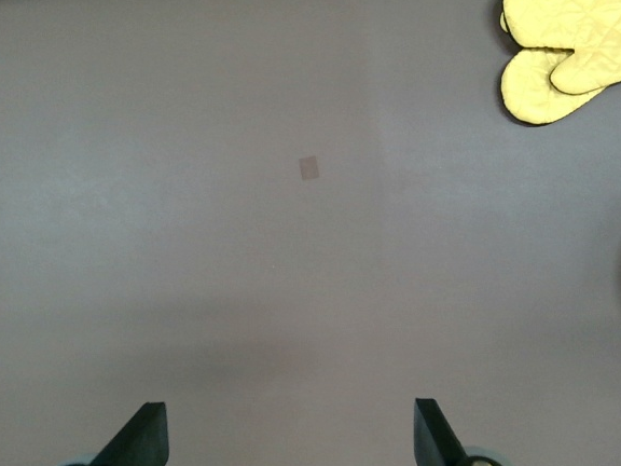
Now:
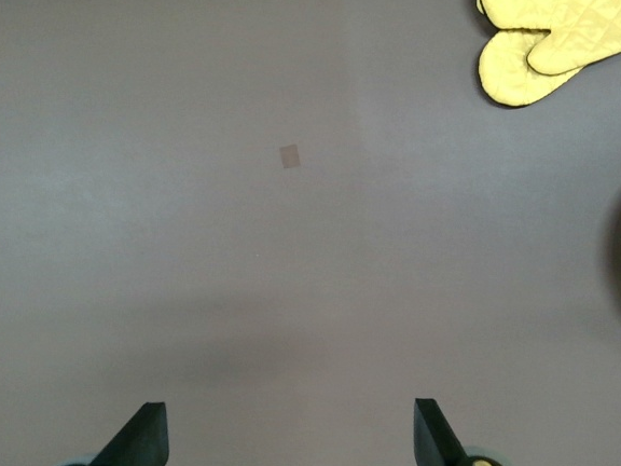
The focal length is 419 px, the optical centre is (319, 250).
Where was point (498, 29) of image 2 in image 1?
[522, 47]
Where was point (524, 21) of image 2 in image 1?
[548, 40]
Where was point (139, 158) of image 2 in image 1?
[157, 165]
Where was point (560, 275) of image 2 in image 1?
[578, 295]
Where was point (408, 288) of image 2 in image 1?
[424, 304]
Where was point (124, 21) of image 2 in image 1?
[147, 29]
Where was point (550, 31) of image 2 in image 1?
[573, 51]
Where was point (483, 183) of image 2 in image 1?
[503, 201]
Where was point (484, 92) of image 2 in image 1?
[506, 109]
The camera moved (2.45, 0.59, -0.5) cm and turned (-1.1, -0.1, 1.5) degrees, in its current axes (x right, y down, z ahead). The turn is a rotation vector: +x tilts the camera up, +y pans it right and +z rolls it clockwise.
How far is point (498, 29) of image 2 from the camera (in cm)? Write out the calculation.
Match in image 1: (522, 47)
Lens distortion: small
Without the rotation = (522, 47) rotated by (1.1, 0.1, -1.5) degrees = (519, 31)
Disparity in x = 519 − 498 = 21 px
Pixels from centre = 519 − 319 = 200 px
Depth = (focal length × move right − pixels from centre × move ahead) / disparity = (419 × 2.45 − 200 × (-0.5)) / 21 = (1026.55 − (-100)) / 21 = 1126.55 / 21 = 53.6 cm
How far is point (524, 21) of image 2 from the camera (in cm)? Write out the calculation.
Match in image 1: (548, 40)
Lens distortion: small
Without the rotation = (548, 40) rotated by (1.1, 0.1, -1.5) degrees = (546, 24)
Disparity in x = 546 − 524 = 22 px
Pixels from centre = 546 − 319 = 227 px
Depth = (focal length × move right − pixels from centre × move ahead) / disparity = (419 × 2.45 − 227 × (-0.5)) / 22 = (1026.55 − (-113.5)) / 22 = 1140.05 / 22 = 51.8 cm
